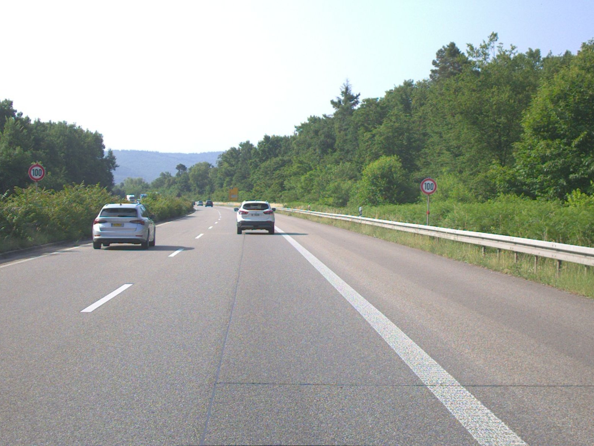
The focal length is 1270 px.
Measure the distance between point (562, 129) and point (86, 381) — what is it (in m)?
47.5

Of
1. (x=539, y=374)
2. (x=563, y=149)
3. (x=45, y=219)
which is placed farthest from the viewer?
(x=563, y=149)

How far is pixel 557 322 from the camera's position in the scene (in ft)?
54.3

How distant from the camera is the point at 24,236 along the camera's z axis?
37444mm

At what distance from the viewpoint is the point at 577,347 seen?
13.7m

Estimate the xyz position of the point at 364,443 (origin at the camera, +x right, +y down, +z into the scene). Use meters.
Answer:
(0.43, 1.40, 8.14)

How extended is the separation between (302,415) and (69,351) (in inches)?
169

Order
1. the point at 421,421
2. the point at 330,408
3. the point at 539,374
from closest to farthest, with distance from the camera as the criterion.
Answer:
1. the point at 421,421
2. the point at 330,408
3. the point at 539,374

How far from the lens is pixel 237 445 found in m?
7.99

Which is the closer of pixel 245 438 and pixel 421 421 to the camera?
pixel 245 438

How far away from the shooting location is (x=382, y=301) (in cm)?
1978

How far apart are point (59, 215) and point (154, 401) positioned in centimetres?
3650

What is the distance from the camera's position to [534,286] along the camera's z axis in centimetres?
2360

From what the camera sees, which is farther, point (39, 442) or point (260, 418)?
point (260, 418)

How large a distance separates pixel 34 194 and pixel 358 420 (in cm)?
3594

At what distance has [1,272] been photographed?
26.6 metres

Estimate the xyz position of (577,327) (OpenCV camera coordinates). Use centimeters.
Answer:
(349, 129, 1589)

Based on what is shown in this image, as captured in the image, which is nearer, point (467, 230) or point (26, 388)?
point (26, 388)

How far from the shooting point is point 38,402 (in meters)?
9.69

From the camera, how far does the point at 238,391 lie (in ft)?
33.7

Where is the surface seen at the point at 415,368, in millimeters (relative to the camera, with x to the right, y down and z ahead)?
(1100, 1340, 11878)

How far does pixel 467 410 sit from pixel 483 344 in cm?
445

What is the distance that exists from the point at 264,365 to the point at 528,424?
3.35 meters
